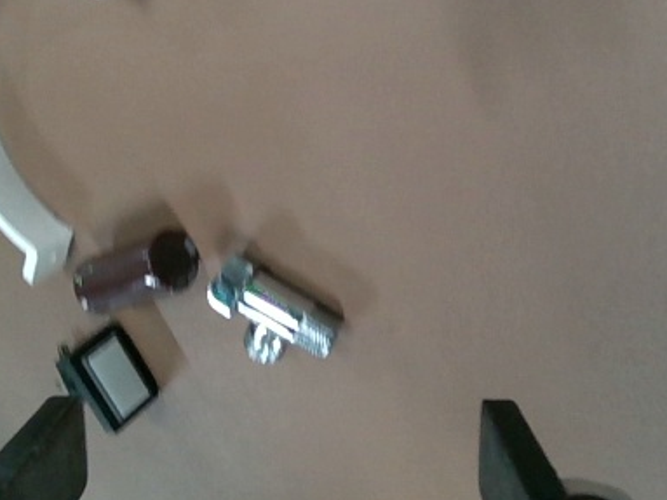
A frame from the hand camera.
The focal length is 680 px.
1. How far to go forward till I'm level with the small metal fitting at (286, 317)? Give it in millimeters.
127
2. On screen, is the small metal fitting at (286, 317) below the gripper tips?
no
